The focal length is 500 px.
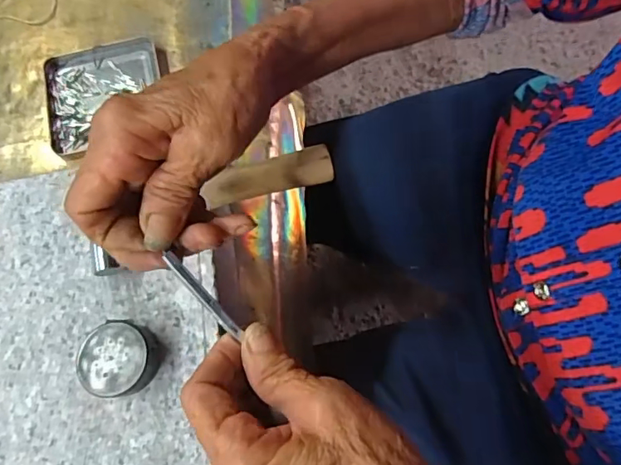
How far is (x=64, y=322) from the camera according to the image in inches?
12.00

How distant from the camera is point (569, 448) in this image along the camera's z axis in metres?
0.354

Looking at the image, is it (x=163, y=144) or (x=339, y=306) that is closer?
(x=163, y=144)

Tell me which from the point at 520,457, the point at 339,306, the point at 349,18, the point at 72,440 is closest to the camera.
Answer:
the point at 349,18

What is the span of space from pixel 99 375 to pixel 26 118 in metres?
0.268

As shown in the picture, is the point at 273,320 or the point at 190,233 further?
the point at 273,320

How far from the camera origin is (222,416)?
0.674ft

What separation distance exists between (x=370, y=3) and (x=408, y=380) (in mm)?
289

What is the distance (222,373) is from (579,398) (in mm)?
215

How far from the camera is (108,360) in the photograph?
0.277m

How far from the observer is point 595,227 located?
0.280 meters

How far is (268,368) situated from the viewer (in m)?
0.225

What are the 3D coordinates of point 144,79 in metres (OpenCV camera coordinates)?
(-0.146, -0.137, 0.436)

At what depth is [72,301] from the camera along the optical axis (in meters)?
0.308

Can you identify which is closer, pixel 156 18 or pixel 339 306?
pixel 156 18

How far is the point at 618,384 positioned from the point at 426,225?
0.242 meters

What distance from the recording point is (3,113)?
434 mm

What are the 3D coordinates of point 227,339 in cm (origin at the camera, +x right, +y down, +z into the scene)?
(-3.7, 4.7, 23.7)

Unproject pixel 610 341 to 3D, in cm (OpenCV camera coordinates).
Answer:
(16.3, 5.7, 27.7)

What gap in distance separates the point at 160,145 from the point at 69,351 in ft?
0.504

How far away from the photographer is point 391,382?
0.422 metres

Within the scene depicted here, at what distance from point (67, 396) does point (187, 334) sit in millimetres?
72

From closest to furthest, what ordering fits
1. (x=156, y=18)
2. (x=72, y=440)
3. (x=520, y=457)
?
(x=72, y=440) → (x=520, y=457) → (x=156, y=18)
